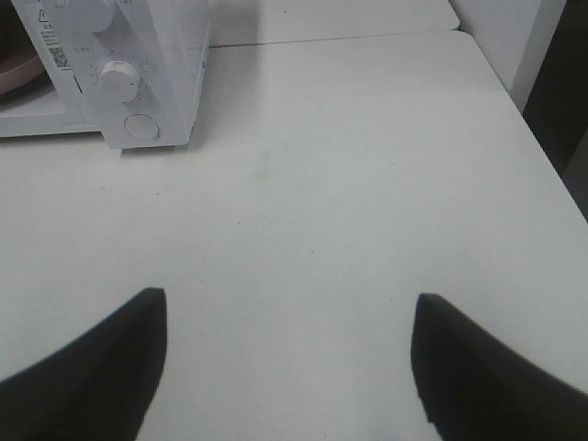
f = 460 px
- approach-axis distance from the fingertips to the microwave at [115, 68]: 36.0 cm.
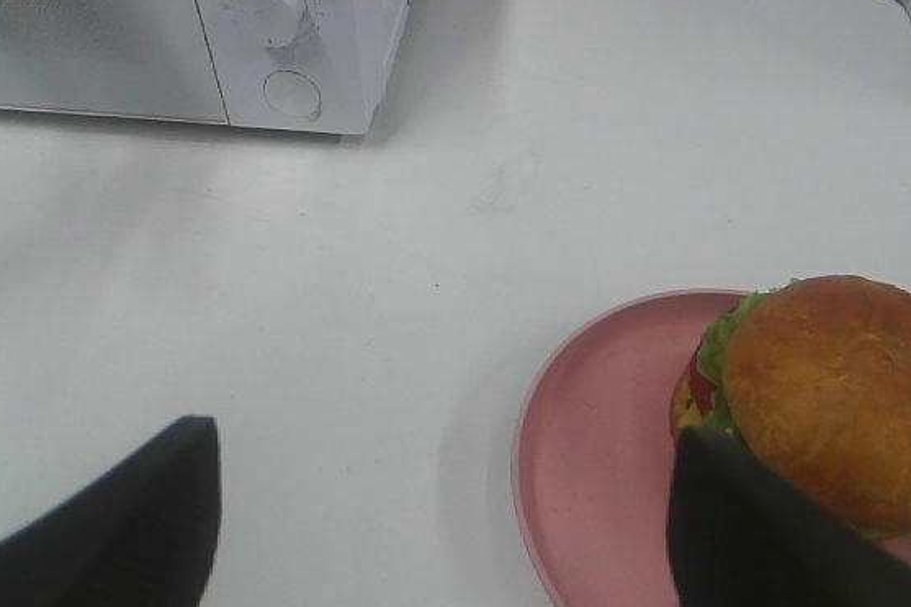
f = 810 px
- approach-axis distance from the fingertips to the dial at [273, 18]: 37.7 cm.
